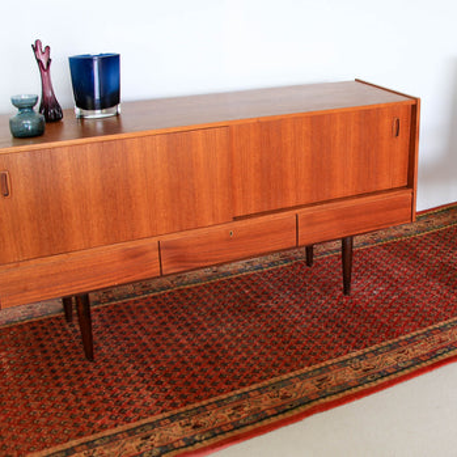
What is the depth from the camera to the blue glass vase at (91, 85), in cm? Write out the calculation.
Edge pixels: (95, 53), (95, 118)
Real size across the line of sight ≈ 21.7 cm
Size in pixels = 118 - 53 = 65 px
Focal length ≈ 690 px
Depth = focal length * real size / size in pixels = 690 * 21.7 / 65 = 230.4 cm
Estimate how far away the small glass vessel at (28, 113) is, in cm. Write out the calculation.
Edge pixels: (27, 94), (27, 138)
Real size across the line of sight ≈ 13.5 cm
Size in pixels = 138 - 94 = 44 px
Depth = focal length * real size / size in pixels = 690 * 13.5 / 44 = 211.7 cm
